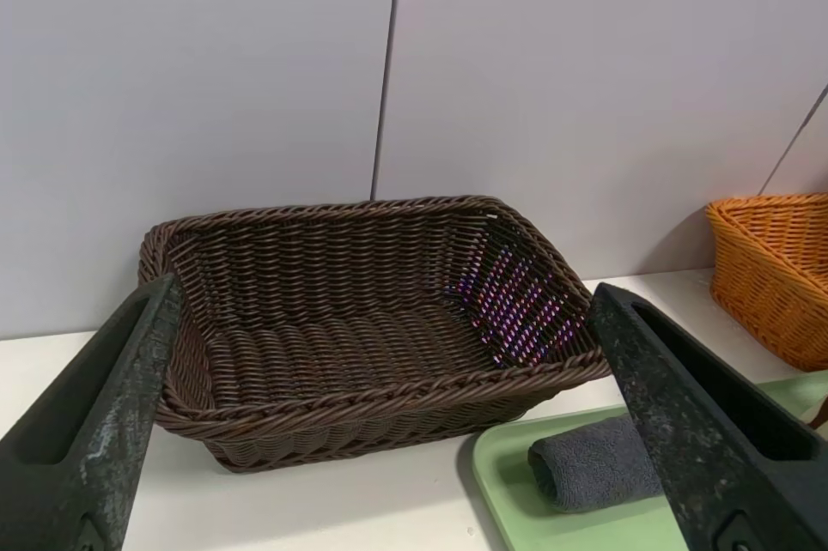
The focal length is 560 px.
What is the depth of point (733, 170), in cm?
51.7
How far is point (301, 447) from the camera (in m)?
0.357
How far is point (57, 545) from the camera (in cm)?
6.6
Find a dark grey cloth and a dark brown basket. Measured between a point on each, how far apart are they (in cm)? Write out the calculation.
Dark grey cloth: at (592, 466), depth ~ 33.9 cm
Dark brown basket: at (381, 331), depth ~ 47.0 cm
Gap across the image ~ 14.4 cm
Depth gap = 47.0 - 33.9 = 13.1 cm
Distance = sqrt(gap across the image**2 + depth gap**2) = sqrt(14.4**2 + 13.1**2) = 19.5 cm
